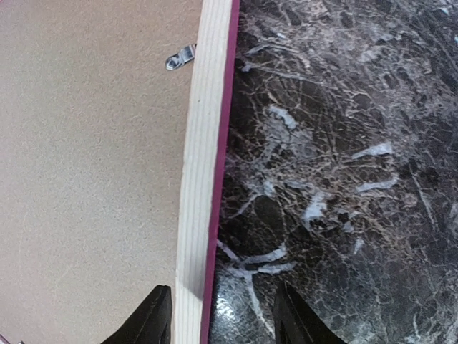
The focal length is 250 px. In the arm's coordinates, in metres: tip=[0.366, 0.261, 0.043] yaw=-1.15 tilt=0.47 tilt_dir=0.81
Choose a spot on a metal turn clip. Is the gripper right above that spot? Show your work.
Metal turn clip: at (187, 54)
Going straight down, the gripper lands at: (233, 271)
Offset right in the image ≈ -0.020 m
Offset up in the image ≈ 0.111 m
Image right, in the arm's axes = (cos(yaw), sin(yaw)) = (cos(-1.15), sin(-1.15)) = (0.408, -0.913)
Image up, in the arm's axes = (-sin(yaw), cos(yaw)) = (0.913, 0.408)
Move = offset right × image right + offset up × image up = -0.020 × (0.408, -0.913) + 0.111 × (0.913, 0.408) = (0.093, 0.064) m
Goal = tip + move = (0.366, 0.261) + (0.093, 0.064) = (0.459, 0.325) m
Length of the move = √(0.093² + 0.064²) = 0.113 m
Lined up (within 0.02 m)? 0.113 ≥ 0.02, so no
